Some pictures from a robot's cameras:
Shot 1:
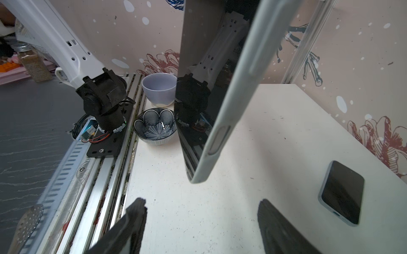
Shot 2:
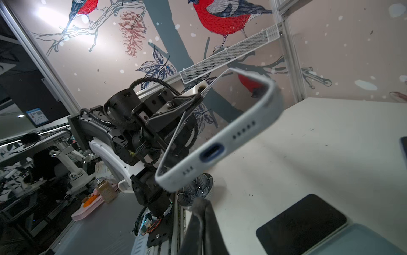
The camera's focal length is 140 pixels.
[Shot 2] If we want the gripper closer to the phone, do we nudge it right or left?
right

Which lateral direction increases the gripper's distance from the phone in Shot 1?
left

